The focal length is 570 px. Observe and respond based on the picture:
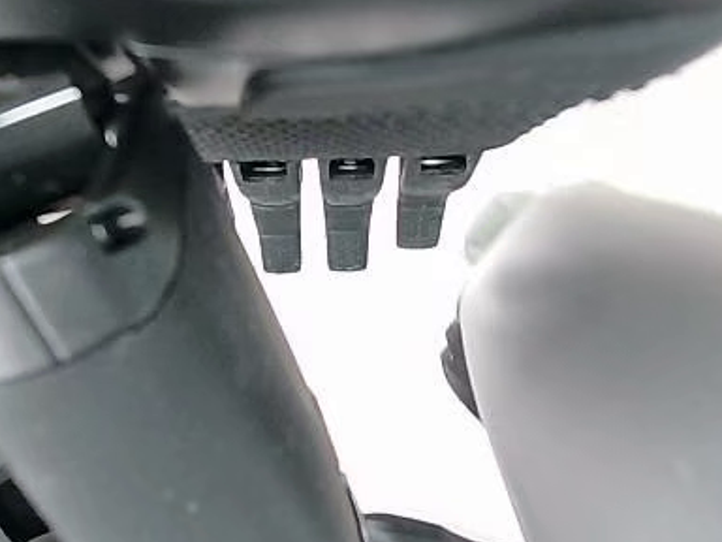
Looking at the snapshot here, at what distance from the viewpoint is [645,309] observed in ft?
0.385

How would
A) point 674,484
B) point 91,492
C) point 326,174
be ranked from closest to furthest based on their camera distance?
point 91,492 < point 674,484 < point 326,174

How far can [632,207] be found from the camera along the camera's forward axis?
0.158 metres

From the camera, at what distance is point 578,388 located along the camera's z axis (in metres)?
0.108

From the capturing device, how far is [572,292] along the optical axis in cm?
13.5

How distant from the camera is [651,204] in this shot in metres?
0.160

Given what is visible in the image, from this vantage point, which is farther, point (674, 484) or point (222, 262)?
point (674, 484)

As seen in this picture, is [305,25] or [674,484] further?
[674,484]

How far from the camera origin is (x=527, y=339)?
13.0 cm

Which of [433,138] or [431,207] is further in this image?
[431,207]

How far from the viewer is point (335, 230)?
189 mm

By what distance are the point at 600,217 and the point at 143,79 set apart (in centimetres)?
13.1

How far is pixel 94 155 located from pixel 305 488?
4.1 centimetres

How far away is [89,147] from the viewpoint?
50 mm

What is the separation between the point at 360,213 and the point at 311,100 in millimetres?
114

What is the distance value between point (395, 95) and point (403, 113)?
13 millimetres

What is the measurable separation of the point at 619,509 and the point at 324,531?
0.151 ft

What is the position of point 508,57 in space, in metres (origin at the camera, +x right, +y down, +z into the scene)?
(0.013, -0.019, 0.056)

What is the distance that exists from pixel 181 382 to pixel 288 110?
0.036 metres

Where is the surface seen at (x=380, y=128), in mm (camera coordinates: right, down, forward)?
(2, -20, 85)

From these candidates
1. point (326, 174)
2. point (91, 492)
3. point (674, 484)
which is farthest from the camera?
point (326, 174)

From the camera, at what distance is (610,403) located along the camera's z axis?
100 millimetres

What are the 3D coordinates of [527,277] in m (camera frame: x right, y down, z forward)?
(0.040, 0.002, 0.148)
